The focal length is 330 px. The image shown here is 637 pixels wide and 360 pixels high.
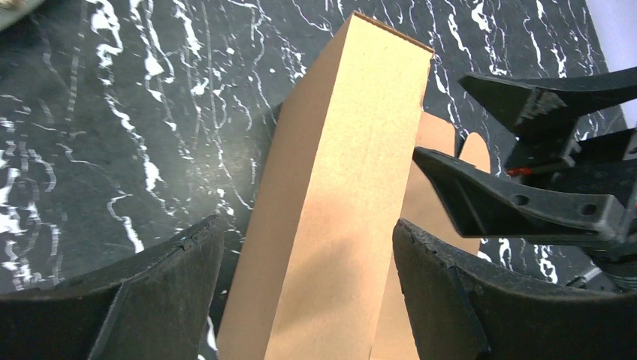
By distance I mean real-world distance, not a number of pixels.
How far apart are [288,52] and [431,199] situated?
0.250m

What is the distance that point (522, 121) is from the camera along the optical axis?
0.269m

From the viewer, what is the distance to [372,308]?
0.182m

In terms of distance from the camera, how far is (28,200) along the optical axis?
0.932 feet

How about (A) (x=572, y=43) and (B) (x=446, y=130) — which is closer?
(B) (x=446, y=130)

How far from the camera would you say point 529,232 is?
203 millimetres

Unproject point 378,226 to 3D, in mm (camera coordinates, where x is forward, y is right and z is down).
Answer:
(187, 38, 25)

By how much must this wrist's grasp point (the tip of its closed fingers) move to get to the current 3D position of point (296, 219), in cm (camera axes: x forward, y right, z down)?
(3.0, -0.7, 0.2)

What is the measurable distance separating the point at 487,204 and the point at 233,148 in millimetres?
242

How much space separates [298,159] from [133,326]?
153mm

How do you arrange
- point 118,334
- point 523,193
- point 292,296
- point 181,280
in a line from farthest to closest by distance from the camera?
point 523,193, point 292,296, point 181,280, point 118,334

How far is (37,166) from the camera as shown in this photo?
28.8 centimetres

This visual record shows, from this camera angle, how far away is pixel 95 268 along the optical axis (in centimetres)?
29.6

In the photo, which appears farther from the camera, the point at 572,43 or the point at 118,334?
the point at 572,43

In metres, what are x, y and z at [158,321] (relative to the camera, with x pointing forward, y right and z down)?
(0.085, -0.041, 0.037)

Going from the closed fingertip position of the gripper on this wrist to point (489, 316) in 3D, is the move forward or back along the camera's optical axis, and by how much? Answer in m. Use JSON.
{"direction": "back", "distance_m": 0.082}

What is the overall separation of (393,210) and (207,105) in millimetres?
236

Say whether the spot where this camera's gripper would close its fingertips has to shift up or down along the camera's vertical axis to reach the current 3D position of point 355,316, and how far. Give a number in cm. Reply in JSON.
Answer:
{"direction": "down", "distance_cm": 5.6}

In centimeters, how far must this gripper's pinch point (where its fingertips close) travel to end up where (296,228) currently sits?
2.6

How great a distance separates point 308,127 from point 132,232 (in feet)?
0.690

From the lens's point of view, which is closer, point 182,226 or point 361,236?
point 361,236

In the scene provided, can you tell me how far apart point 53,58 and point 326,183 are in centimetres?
29.8

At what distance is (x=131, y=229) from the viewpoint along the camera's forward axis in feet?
1.009

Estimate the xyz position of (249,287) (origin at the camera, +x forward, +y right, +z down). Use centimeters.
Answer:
(24.8, -4.9, 8.0)

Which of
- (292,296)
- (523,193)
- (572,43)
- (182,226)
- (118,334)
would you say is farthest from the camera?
(572,43)

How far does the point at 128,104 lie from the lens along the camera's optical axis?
31.4cm

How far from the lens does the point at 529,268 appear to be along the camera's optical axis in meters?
0.458
